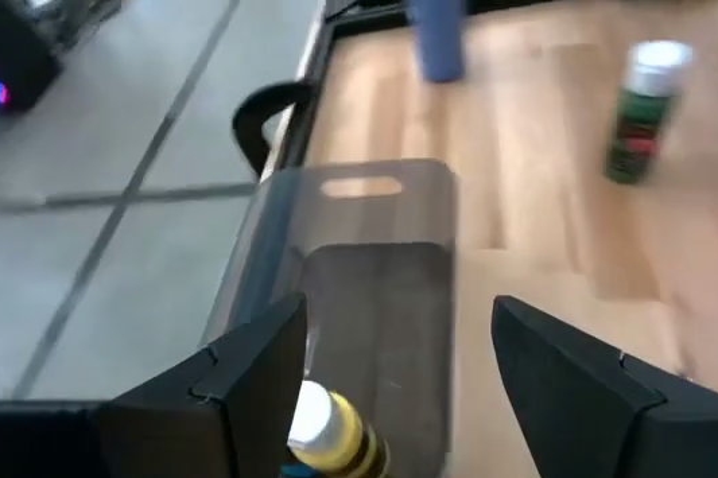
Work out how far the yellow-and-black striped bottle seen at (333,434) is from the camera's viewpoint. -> 197mm
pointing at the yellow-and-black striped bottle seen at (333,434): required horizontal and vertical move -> left by 23mm; down by 92mm
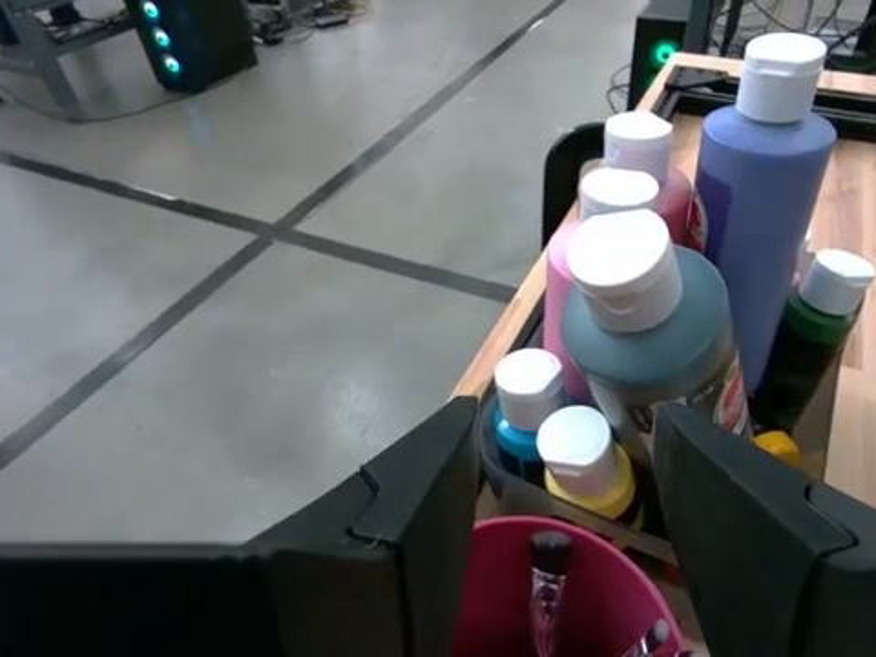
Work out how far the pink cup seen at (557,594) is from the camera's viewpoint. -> 164mm
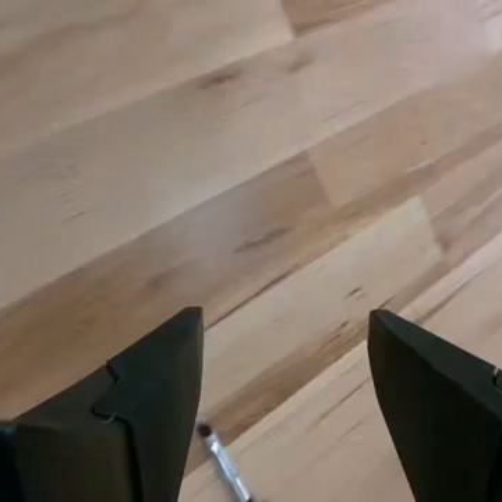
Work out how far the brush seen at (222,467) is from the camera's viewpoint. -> 178mm
